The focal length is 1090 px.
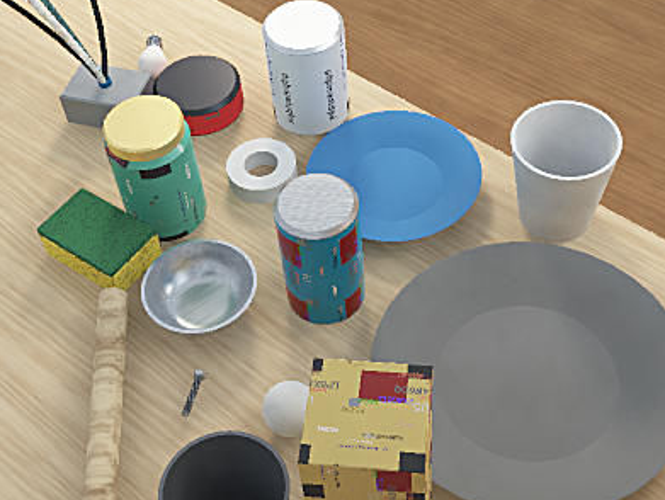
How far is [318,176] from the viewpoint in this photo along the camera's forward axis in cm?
84.5

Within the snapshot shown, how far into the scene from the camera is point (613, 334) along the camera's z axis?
0.873 m

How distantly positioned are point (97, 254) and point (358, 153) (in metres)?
0.259

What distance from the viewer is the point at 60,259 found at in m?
0.959

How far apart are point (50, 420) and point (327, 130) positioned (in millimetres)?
373

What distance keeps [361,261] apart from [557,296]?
0.167 m

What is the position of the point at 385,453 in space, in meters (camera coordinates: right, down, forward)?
(0.029, 0.112, 0.603)

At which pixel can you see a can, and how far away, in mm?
(203, 92), 1037 mm

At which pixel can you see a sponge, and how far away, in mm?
[99, 240], 932 mm

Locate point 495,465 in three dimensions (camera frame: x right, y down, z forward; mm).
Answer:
(121, 160, 810)

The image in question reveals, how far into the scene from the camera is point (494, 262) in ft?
2.990

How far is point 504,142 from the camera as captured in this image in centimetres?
230.5

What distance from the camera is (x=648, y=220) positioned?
215.1 centimetres

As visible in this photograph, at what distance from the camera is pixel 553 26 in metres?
2.519

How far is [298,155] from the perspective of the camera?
102.6 centimetres

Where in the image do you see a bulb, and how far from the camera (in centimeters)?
(153, 56), 108.4 centimeters
